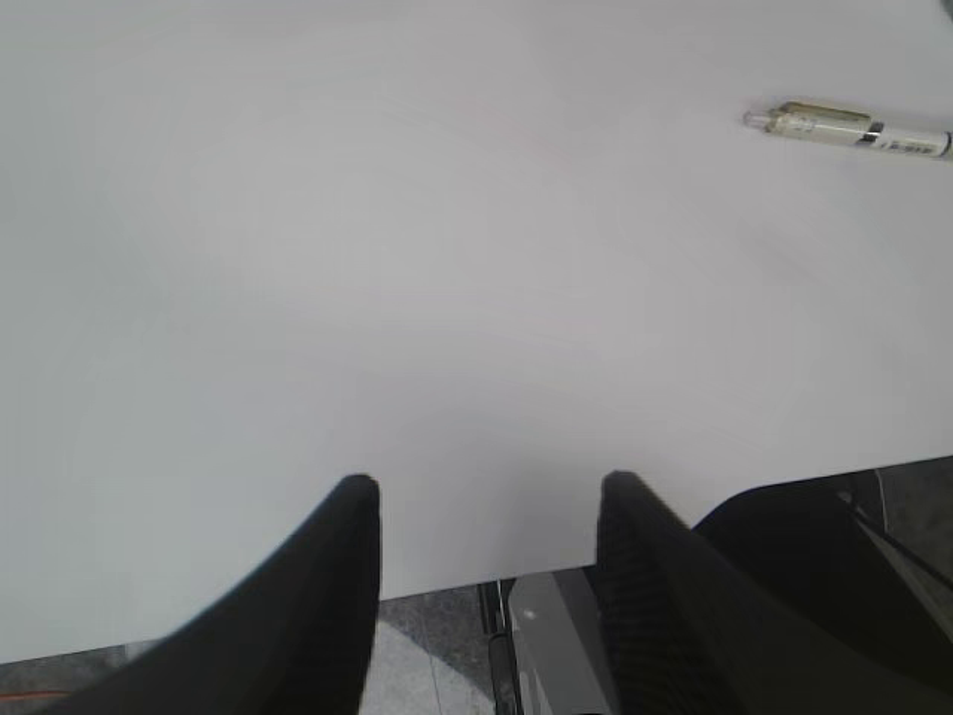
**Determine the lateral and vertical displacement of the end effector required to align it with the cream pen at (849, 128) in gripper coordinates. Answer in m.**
It's 0.17 m right and 0.04 m up in the gripper's frame.

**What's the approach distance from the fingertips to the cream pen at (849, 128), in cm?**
25 cm in the pointing direction.

